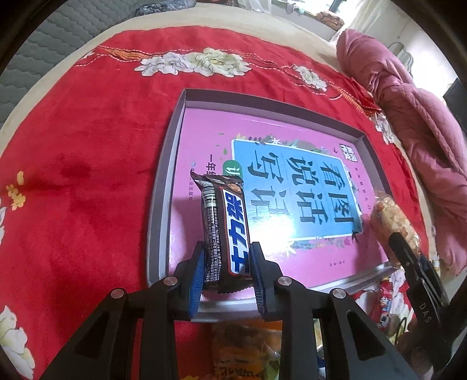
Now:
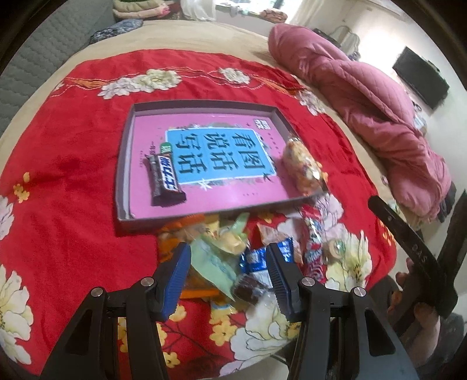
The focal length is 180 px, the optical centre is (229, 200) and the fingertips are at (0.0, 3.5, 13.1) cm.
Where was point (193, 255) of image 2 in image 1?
out of view
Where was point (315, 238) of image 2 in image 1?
[384, 321]
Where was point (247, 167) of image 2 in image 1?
[337, 220]
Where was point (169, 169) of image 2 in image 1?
[239, 217]
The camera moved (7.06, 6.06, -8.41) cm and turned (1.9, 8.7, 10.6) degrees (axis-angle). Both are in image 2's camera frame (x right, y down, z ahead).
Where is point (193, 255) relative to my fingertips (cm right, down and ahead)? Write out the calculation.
Match in image 1: out of view, so can't triangulate
Depth ≈ 15.1 cm
Right of the camera ≈ -3.2 cm
Down from the camera ≈ 4.8 cm
From the fingertips = (right, down, depth) − fingertips = (-3.2, 4.8, 15.1) − (0.0, 3.5, 13.1) = (-3.2, 1.3, 2.0) cm
Between the fingers? no
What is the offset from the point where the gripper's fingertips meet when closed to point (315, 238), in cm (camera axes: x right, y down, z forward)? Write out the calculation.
Match in image 1: (384, 321)
Lens distortion: too large to triangulate
Depth ≈ 22.0 cm
Right of the camera ≈ 11.6 cm
Down from the camera ≈ 5.2 cm
From the fingertips = (right, down, depth) − fingertips = (11.6, 5.2, 22.0) − (0.0, 3.5, 13.1) = (11.6, 1.7, 8.9) cm
Between the fingers? no
